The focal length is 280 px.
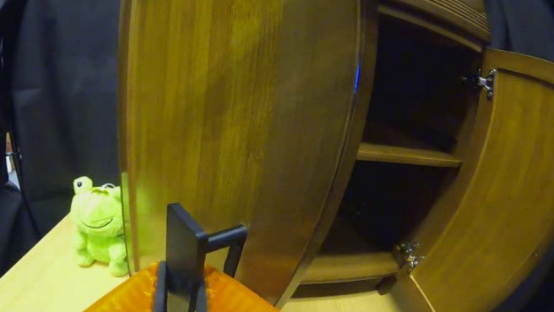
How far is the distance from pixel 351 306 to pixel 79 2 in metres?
1.038

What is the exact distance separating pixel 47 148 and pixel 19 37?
0.356m

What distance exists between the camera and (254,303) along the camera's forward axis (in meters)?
0.097

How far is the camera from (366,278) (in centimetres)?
47.0

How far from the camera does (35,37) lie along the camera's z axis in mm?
400

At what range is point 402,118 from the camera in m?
0.561

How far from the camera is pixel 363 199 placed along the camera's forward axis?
69.5cm

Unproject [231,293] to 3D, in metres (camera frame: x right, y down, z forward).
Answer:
(-0.014, 0.068, 0.103)

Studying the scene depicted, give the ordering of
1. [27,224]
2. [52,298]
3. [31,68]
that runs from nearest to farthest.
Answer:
1. [52,298]
2. [31,68]
3. [27,224]

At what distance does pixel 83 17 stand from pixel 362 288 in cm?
99.1

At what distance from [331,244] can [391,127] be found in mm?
300

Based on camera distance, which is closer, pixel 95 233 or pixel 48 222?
pixel 95 233

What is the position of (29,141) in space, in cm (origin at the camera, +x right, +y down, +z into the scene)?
(-62.0, -3.5, 47.3)

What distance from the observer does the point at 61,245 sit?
45.7 cm

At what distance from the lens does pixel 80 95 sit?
53.2cm

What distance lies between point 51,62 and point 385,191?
90.1 cm

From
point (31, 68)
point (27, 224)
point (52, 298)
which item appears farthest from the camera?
point (27, 224)

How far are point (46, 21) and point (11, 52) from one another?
0.424 ft

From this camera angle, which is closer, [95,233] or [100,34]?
[95,233]

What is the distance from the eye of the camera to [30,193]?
0.512 meters

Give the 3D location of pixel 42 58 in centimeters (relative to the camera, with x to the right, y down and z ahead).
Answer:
(-55.4, -28.1, 43.6)

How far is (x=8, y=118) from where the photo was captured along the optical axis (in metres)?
0.417

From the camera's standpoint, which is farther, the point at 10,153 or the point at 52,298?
the point at 10,153
